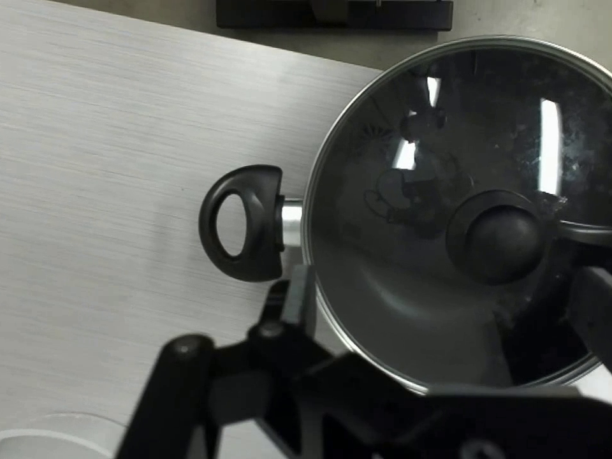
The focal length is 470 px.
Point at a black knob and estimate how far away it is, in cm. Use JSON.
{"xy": [504, 244], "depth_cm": 27.1}
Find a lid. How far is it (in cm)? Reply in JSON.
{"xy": [490, 185], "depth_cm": 29.9}
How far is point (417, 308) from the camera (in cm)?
34.2
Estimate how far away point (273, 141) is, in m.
0.415
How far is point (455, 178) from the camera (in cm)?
30.6
